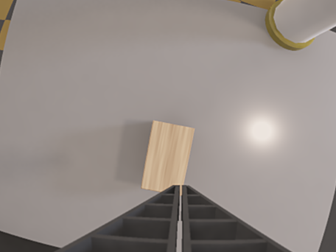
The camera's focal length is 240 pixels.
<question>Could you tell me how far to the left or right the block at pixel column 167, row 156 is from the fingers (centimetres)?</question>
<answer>Left 1.8 cm</answer>
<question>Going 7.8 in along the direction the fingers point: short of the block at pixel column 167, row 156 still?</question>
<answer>Nope</answer>
